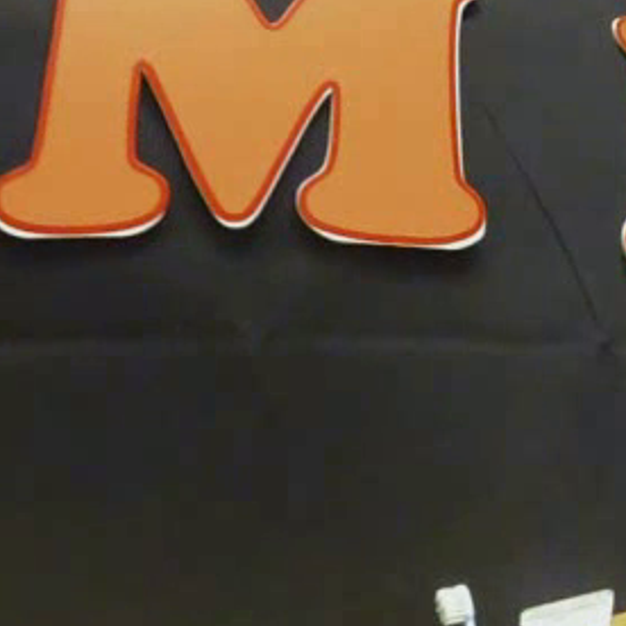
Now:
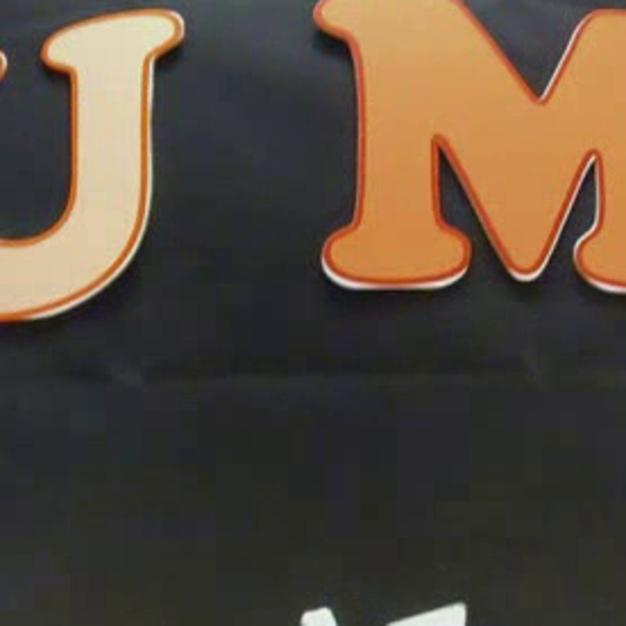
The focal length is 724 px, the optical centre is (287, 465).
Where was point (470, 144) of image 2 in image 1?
[180, 72]
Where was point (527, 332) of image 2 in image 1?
[240, 292]
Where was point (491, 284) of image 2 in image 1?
[194, 234]
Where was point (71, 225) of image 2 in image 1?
out of view
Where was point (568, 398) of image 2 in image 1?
[280, 366]
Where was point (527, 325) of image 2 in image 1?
[241, 284]
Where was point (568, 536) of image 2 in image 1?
[286, 526]
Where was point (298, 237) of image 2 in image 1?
out of view
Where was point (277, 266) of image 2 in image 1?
out of view
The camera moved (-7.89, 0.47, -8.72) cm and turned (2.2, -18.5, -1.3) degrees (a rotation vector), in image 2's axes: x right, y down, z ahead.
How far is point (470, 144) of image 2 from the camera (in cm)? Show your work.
In image 1: (180, 72)
Lens distortion: too large to triangulate
Estimated depth ≈ 56.7 cm
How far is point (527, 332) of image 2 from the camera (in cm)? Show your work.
In image 1: (240, 292)
Lens distortion: too large to triangulate
Estimated depth ≈ 59.8 cm
